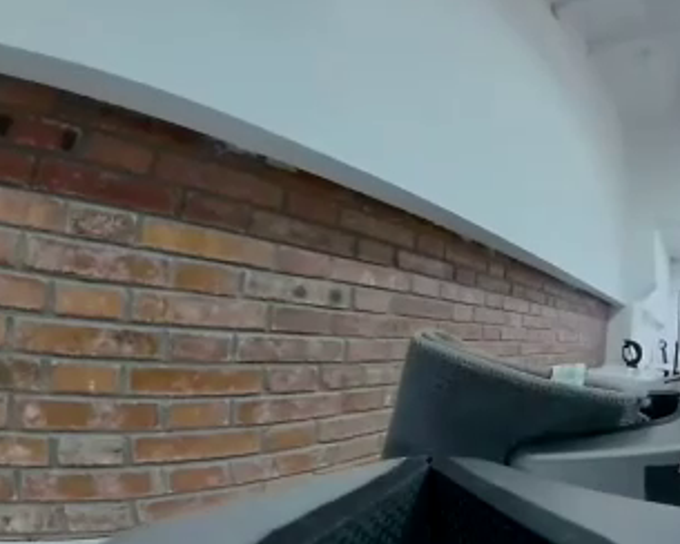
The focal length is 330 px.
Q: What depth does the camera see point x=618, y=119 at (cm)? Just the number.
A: 201.4
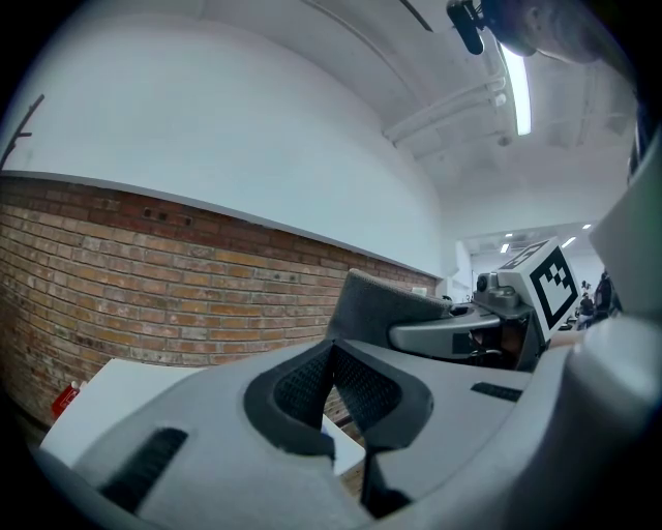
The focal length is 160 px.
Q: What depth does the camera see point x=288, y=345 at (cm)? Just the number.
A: 76.5
